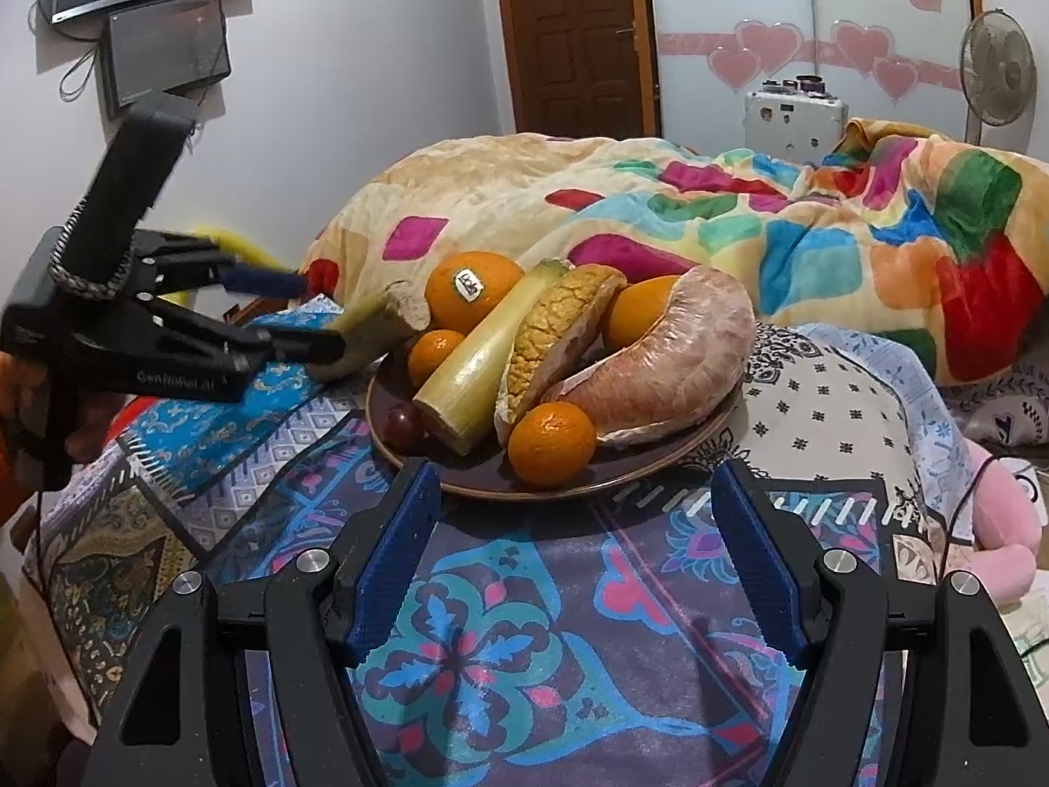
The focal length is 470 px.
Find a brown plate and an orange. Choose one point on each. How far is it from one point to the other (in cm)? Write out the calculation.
Brown plate: pixel (479, 476), depth ≈ 18.4 cm
Orange: pixel (550, 445), depth ≈ 15.9 cm
Offset in the image plane ≈ 3.5 cm
Depth offset = 18.4 - 15.9 = 2.5 cm
Total distance = √(offset in the image plane² + depth offset²) = √(3.5² + 2.5²) = 4.3 cm
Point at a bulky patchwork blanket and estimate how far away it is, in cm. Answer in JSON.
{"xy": [963, 254], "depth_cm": 40.7}
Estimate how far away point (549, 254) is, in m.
0.473
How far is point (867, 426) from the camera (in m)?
0.188
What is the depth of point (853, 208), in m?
0.701
